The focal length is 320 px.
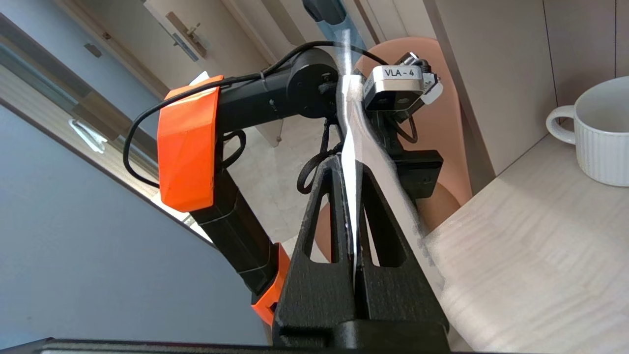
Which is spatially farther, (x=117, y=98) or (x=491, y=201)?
(x=117, y=98)

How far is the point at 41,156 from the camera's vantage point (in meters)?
0.942

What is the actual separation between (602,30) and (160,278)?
118.5 cm

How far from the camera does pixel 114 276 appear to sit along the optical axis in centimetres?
89.7

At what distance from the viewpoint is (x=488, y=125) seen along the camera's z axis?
1.329 feet

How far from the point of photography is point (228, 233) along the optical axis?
16.39 inches

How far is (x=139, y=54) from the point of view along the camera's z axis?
85.90 inches

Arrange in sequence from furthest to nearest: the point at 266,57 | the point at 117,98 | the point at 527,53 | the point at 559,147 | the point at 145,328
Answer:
1. the point at 266,57
2. the point at 117,98
3. the point at 145,328
4. the point at 559,147
5. the point at 527,53

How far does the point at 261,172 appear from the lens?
7.221ft

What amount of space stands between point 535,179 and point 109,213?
44.91 inches

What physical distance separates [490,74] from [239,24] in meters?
2.091

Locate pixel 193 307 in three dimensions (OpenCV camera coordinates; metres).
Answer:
(-0.415, 0.446, 1.079)

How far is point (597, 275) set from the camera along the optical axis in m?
0.334

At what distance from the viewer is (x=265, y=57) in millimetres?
2248

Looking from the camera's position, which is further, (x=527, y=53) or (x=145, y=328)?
(x=145, y=328)

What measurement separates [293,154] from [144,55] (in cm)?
124.6

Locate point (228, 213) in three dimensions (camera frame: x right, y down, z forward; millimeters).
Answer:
(-109, 46, 399)

